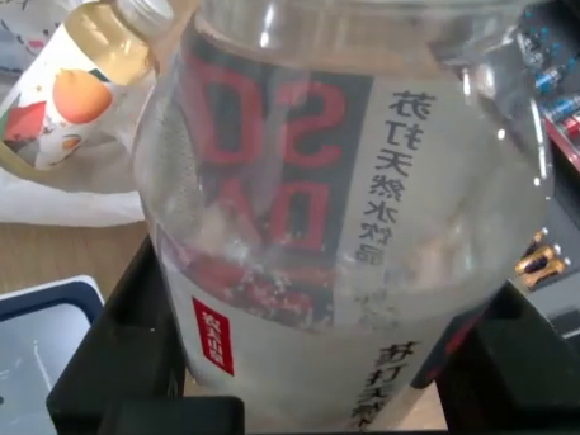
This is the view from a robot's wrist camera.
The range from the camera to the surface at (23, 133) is 31.0 cm.
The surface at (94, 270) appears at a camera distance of 35.2 cm.
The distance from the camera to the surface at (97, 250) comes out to 36.4 cm.
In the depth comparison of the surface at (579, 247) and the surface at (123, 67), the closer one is the surface at (123, 67).
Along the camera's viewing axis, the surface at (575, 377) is 7.1 cm out.
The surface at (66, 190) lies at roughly 33.4 cm from the camera.
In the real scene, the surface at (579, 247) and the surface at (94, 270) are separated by 191.0 cm, point to point.
